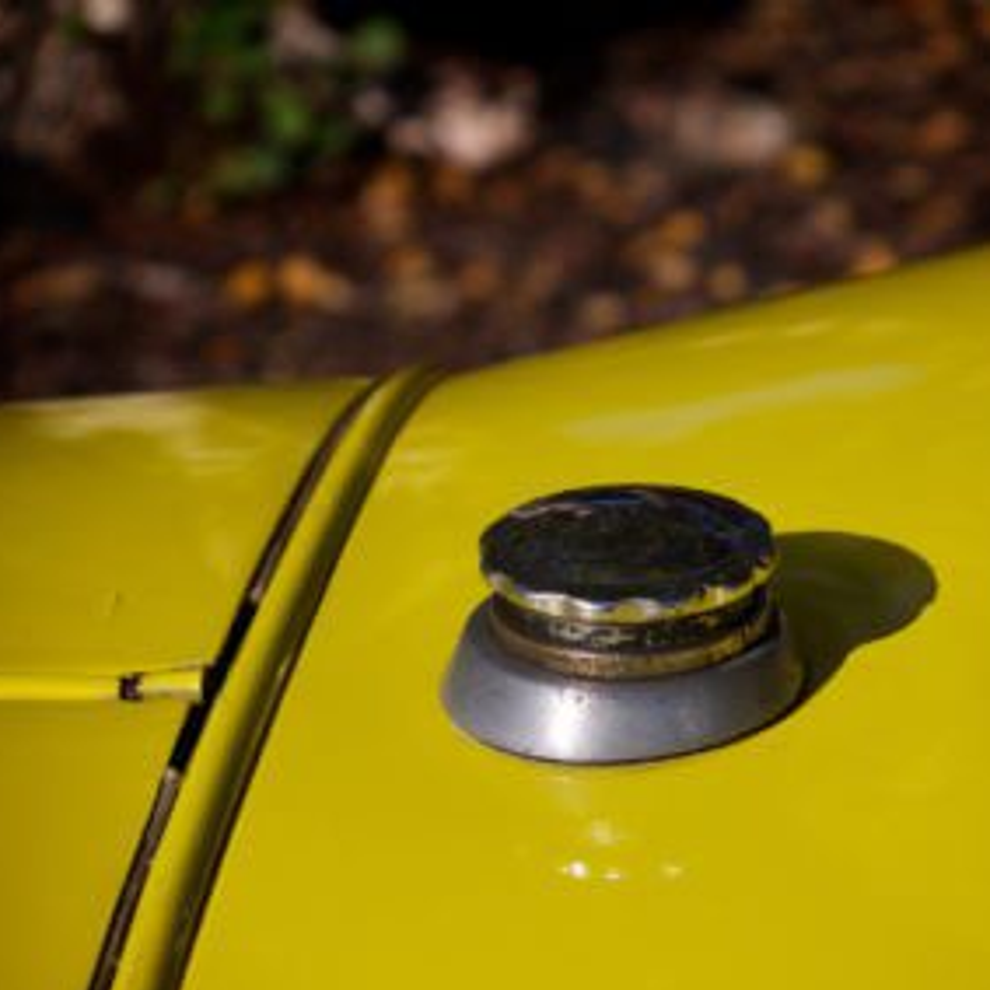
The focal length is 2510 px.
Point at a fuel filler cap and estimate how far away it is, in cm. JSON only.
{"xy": [624, 627], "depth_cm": 54.7}
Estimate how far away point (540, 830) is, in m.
0.55
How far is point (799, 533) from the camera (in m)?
0.64
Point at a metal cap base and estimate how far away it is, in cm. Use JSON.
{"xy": [613, 704], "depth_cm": 55.7}
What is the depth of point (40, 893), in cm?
54.8
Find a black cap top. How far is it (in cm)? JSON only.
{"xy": [627, 554], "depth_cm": 56.2}
